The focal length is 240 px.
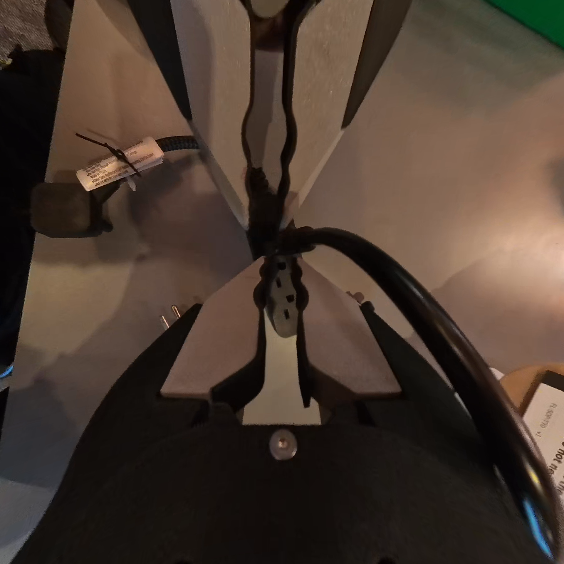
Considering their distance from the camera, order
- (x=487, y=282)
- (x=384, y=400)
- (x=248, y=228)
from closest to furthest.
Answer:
1. (x=384, y=400)
2. (x=248, y=228)
3. (x=487, y=282)

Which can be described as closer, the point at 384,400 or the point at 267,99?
the point at 384,400

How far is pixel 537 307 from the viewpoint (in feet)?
0.899

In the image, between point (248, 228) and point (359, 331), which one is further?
point (248, 228)

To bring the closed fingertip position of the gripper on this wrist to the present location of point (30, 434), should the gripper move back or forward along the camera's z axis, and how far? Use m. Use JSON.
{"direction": "forward", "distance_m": 0.061}

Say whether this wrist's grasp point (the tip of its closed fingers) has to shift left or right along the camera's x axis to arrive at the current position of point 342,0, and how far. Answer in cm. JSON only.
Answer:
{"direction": "right", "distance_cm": 2.0}

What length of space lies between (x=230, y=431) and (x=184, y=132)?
0.216 meters

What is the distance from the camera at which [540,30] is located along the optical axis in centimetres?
21.0

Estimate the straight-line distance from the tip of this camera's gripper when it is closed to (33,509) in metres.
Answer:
0.339

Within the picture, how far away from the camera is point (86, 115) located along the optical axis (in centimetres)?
17.7

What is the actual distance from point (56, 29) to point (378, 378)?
122.4cm

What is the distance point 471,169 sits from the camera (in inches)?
9.08

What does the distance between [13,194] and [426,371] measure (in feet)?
1.255

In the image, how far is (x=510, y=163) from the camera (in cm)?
23.6

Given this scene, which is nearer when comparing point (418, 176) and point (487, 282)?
point (418, 176)

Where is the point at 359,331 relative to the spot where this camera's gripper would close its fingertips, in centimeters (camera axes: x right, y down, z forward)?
(2.8, 3.2, -7.0)

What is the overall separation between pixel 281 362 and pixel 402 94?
0.888ft

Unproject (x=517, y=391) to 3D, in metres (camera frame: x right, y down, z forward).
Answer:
(0.180, 0.083, 0.181)

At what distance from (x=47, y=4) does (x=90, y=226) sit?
109.1 cm

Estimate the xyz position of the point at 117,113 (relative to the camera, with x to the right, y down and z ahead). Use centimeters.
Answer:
(-12.5, -12.8, 18.0)

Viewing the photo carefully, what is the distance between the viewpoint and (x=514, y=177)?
0.239 metres

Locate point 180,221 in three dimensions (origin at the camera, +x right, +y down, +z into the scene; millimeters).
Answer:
(-86, -51, 201)

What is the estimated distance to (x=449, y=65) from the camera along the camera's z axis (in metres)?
0.209

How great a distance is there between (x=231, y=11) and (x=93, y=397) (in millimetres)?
285

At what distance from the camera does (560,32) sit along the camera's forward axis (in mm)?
206

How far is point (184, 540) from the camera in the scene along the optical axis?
0.038 meters

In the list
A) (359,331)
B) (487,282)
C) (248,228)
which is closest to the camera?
(359,331)
